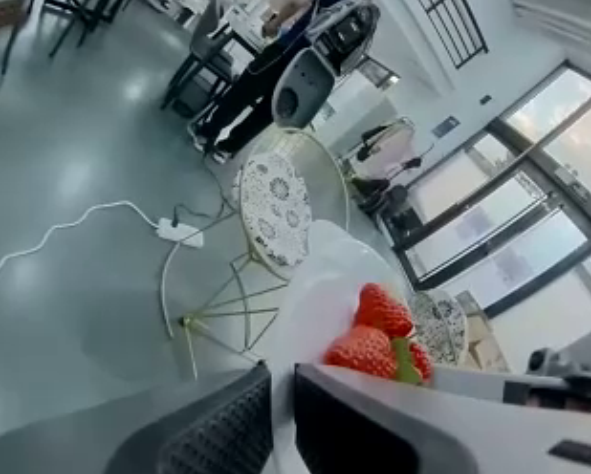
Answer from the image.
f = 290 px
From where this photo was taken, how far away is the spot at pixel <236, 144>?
196.9 centimeters, roughly.
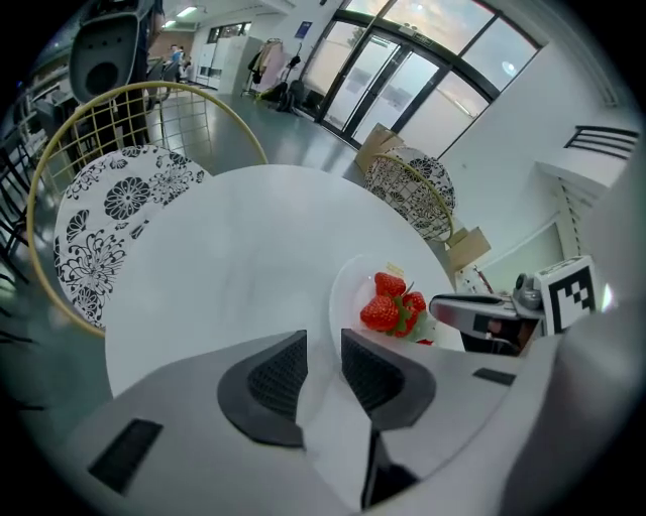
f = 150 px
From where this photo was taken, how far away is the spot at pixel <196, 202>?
12.2 centimeters, roughly.
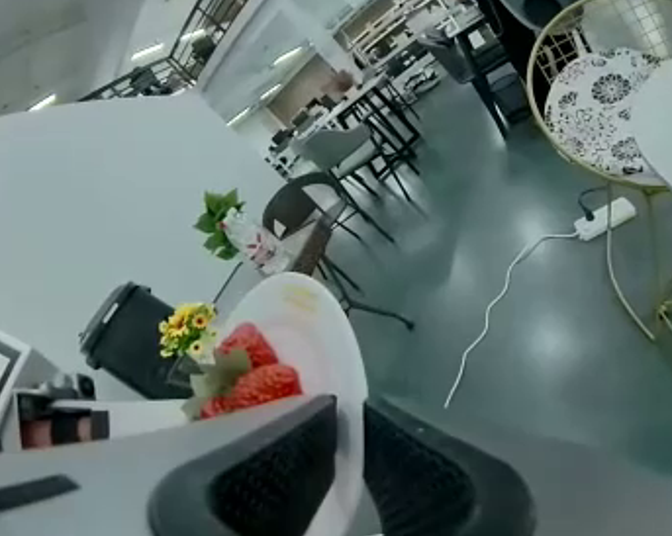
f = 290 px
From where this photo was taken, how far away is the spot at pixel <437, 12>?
303.6 centimeters, roughly.
